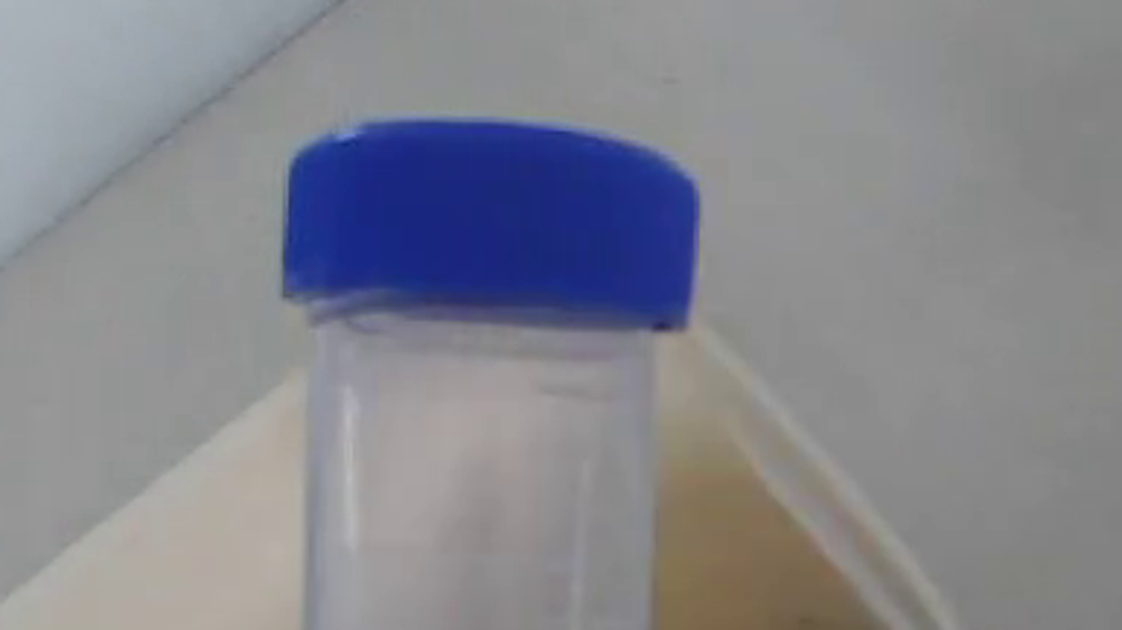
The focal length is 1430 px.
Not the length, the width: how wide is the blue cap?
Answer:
I'd put it at 1 centimeter.
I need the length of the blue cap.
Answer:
close to 3 centimeters
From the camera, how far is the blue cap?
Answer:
That's 9 centimeters.
